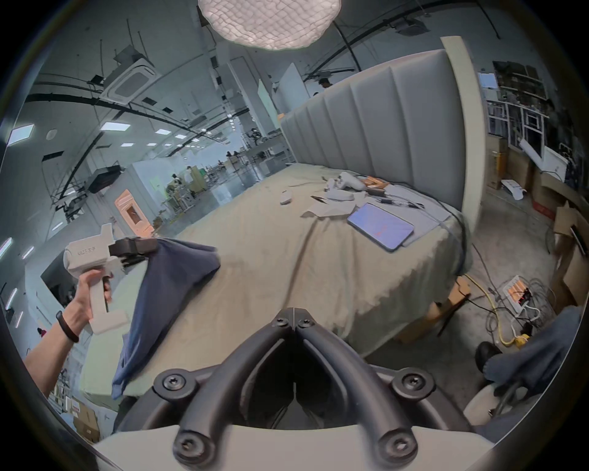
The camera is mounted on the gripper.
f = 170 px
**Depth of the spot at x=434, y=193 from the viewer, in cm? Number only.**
34.2

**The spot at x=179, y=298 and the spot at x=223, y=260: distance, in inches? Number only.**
7.4

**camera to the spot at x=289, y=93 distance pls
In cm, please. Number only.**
261.2

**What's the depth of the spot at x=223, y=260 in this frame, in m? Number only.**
0.535

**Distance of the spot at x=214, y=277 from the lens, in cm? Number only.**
47.6

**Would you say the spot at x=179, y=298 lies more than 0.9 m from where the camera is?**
Nope

